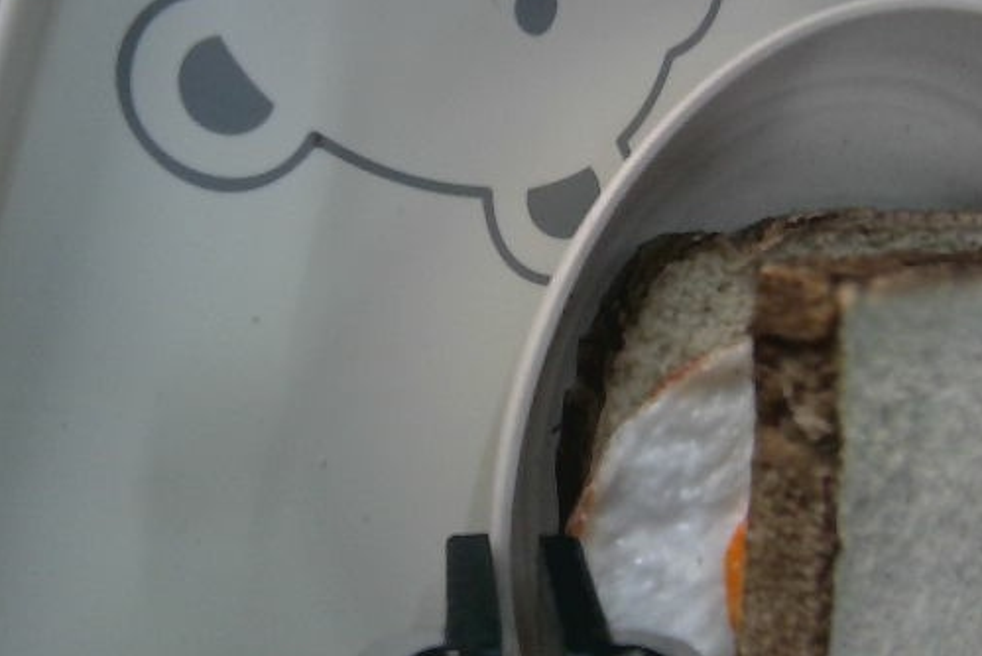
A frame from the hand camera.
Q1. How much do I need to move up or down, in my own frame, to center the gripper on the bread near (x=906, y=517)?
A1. 1.4 centimetres up

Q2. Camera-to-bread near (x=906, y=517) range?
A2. 16.1 centimetres

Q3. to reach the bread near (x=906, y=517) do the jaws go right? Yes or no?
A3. yes

